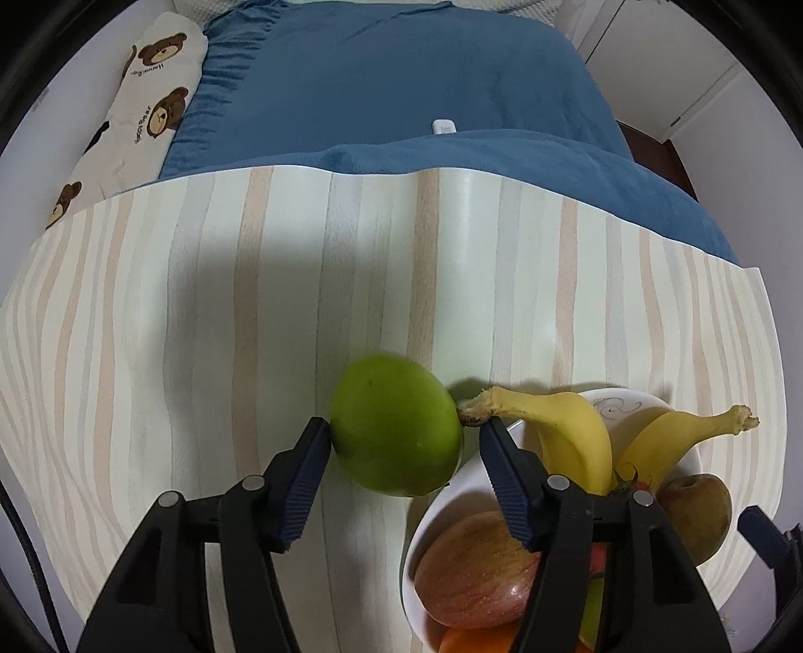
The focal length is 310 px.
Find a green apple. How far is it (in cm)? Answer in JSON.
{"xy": [397, 431], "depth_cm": 10.4}
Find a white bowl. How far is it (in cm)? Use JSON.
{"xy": [626, 411], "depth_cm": 13.4}
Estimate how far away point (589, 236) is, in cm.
14.1
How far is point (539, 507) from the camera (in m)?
0.069
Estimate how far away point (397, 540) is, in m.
0.124
